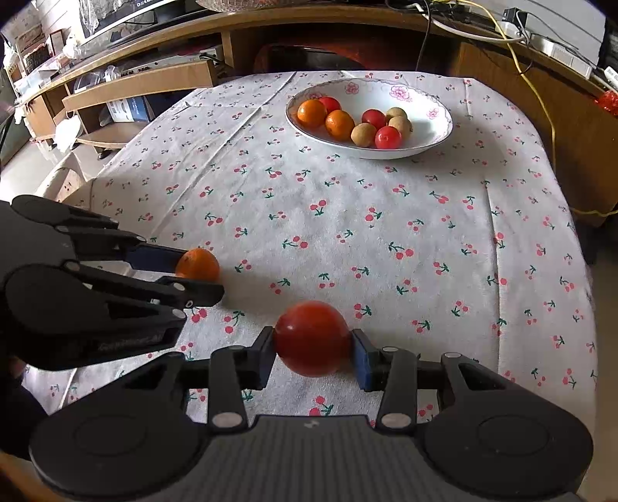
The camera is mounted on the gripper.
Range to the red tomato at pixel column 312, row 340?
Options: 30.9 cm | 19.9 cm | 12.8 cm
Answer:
12.8 cm
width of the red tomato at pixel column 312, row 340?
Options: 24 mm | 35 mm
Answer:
35 mm
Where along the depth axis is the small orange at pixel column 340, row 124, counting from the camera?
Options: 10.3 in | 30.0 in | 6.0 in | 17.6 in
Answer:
10.3 in
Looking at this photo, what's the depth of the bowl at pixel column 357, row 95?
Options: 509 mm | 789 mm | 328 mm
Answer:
328 mm
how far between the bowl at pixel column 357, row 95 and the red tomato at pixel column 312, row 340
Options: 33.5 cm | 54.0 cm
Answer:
33.5 cm
